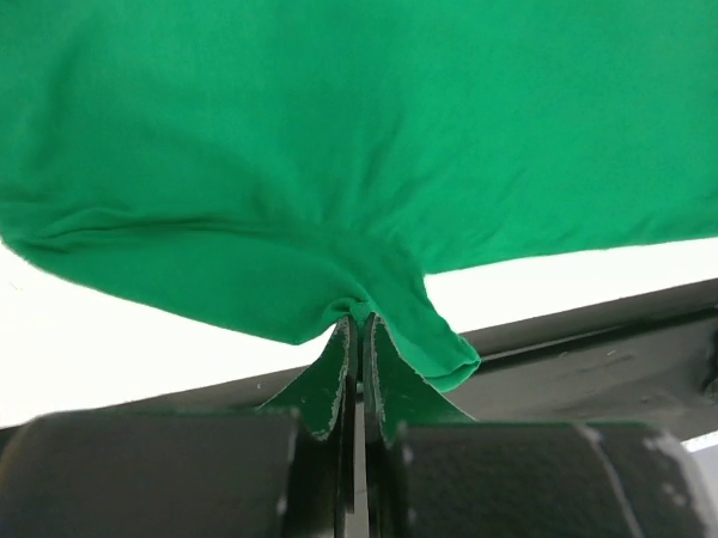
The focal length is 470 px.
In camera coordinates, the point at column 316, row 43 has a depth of 253 mm.
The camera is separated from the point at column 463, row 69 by 278 mm.
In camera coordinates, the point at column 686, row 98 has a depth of 326 mm.
